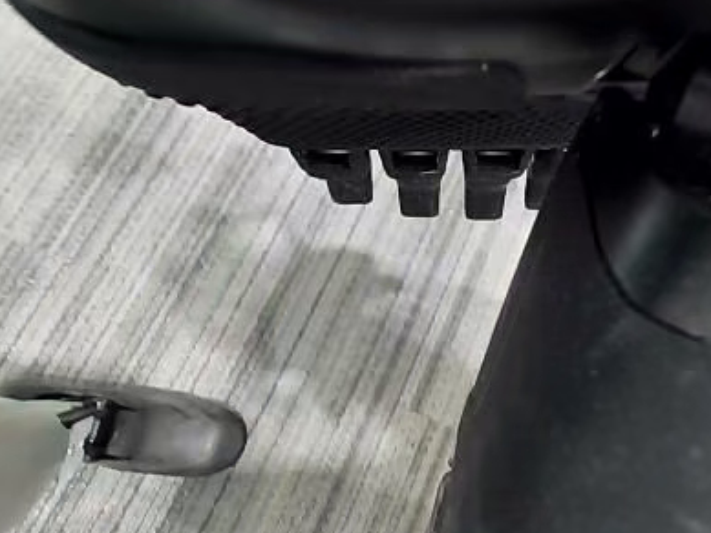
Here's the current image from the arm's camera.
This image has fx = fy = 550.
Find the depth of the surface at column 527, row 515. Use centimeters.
about 7 centimeters
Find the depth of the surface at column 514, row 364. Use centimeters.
about 6 centimeters
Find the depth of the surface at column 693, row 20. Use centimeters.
about 5 centimeters
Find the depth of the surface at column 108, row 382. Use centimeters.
about 53 centimeters
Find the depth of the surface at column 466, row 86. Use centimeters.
about 6 centimeters
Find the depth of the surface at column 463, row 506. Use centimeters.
about 7 centimeters
